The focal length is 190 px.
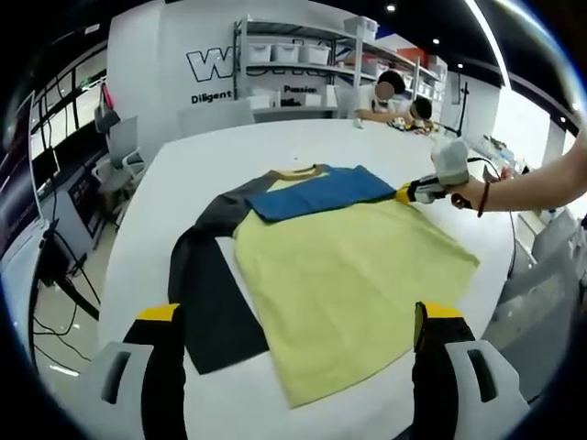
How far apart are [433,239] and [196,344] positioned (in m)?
0.39

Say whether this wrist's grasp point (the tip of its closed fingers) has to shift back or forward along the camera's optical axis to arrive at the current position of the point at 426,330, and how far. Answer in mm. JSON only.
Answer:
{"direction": "back", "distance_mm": 58}

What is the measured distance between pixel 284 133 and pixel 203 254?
2.207 feet

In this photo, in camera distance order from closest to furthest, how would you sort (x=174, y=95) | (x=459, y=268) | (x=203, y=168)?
(x=459, y=268), (x=203, y=168), (x=174, y=95)

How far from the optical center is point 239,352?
0.16 metres

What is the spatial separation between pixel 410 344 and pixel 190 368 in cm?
24.3

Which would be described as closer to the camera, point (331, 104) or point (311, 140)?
point (311, 140)

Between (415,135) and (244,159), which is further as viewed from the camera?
(415,135)

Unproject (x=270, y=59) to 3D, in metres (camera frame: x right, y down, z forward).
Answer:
(-0.317, -1.830, 1.640)

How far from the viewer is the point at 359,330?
179 millimetres

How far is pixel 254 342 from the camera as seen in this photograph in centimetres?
16.9

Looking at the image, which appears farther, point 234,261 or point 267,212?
point 267,212

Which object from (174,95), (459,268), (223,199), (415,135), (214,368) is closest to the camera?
(214,368)

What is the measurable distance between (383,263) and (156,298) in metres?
0.32

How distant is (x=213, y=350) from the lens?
155 mm

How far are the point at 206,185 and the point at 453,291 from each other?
1.741ft

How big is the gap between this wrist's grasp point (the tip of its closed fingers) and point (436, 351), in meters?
0.10

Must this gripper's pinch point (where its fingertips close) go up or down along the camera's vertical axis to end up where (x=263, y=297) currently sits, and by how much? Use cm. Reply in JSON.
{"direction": "down", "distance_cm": 4.0}

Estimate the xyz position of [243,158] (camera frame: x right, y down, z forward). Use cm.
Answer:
(-16.4, -18.5, 54.9)

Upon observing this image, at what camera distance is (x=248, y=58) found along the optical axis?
1.46m

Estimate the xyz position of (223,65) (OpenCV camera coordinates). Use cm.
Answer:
(-94.9, -196.1, 175.7)

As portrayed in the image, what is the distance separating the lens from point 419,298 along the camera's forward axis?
0.671 feet

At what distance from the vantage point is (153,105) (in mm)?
1537

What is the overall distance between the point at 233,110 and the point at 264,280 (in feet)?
3.50

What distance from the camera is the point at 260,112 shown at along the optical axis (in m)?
1.83

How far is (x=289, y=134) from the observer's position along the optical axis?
2.515 ft

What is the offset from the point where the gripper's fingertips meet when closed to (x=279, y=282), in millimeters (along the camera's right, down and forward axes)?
(-20, 27, 104)
